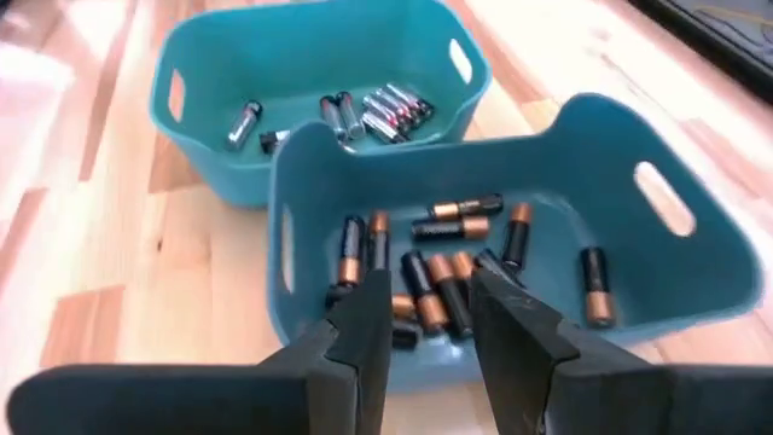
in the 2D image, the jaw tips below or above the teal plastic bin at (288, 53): below
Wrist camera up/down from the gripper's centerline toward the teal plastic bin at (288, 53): up
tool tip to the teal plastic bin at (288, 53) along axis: 24.8 cm
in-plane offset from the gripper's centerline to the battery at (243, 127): 12.8 cm to the left, 1.5 cm up
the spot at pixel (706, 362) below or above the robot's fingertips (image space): below
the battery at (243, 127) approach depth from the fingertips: 22.5 cm
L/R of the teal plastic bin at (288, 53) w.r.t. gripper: left
